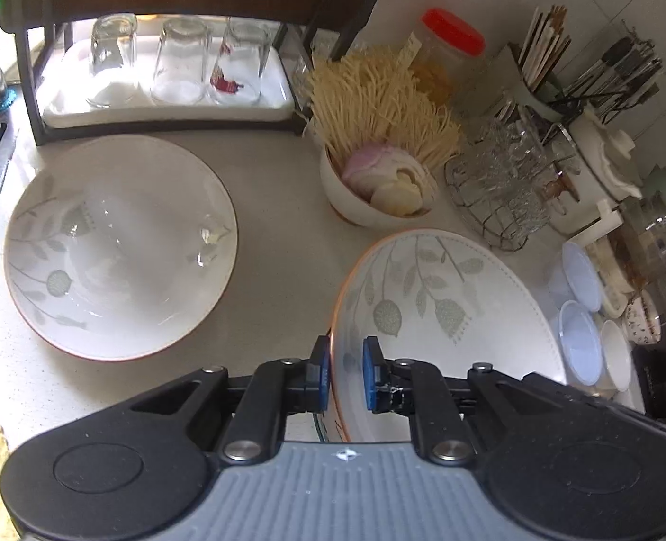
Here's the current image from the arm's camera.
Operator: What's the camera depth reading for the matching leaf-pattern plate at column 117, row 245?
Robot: 23.9 cm
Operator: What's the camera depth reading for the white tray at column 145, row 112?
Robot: 28.0 cm
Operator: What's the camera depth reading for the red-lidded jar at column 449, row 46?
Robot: 36.4 cm
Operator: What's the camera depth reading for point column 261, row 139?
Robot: 34.9 cm
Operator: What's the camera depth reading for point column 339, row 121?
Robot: 27.6 cm
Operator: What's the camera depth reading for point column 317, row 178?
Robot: 35.7 cm
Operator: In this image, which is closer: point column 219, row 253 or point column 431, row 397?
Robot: point column 431, row 397
